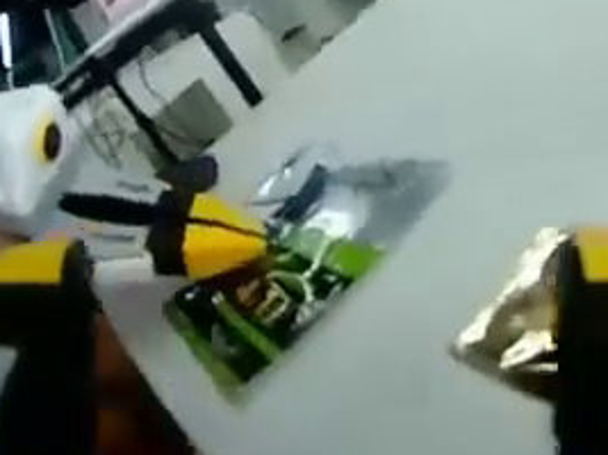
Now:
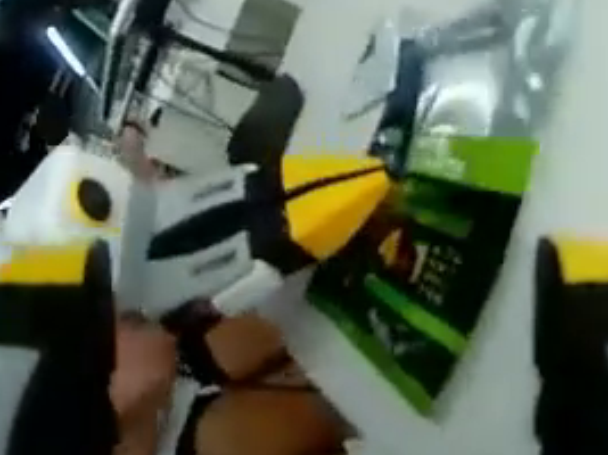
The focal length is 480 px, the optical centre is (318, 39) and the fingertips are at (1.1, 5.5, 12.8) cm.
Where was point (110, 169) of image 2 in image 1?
[68, 125]
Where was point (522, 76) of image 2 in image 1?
[388, 212]
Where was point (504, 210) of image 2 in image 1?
[340, 285]
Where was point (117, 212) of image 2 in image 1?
[58, 160]
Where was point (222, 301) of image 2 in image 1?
[102, 269]
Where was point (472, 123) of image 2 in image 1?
[341, 230]
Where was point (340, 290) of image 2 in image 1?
[195, 308]
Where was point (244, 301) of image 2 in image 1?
[120, 279]
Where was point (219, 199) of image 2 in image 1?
[134, 195]
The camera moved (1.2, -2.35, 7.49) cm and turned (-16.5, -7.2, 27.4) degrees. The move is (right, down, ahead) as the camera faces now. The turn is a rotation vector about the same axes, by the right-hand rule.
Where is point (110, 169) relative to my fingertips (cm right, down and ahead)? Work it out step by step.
Same point in image 1: (68, 125)
Lens distortion: too large to triangulate
Depth: about 21.3 cm
Right of the camera: about -10.2 cm
Down from the camera: about 6.4 cm
Offset = (right, down, depth) - fingertips = (-10.2, 6.4, 21.3) - (1.1, 5.5, 12.8) = (-11.3, 0.9, 8.5) cm
Would the fingertips close on that exact spot? no
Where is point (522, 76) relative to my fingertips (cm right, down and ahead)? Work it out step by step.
Same point in image 1: (388, 212)
Lens distortion: too large to triangulate
Depth: about 15.9 cm
Right of the camera: about 7.2 cm
Down from the camera: about 1.3 cm
Offset = (right, down, depth) - fingertips = (7.2, 1.3, 15.9) - (1.1, 5.5, 12.8) = (6.1, -4.2, 3.1) cm
Would the fingertips close on that exact spot? no
